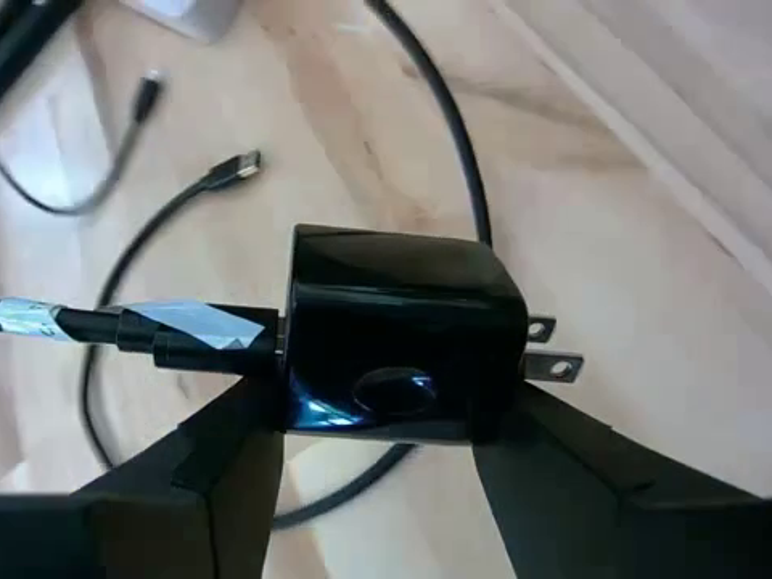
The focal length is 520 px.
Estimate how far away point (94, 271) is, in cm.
34.2
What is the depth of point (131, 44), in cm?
38.3
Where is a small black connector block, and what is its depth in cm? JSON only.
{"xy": [406, 330], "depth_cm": 8.4}
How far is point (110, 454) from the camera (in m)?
0.294
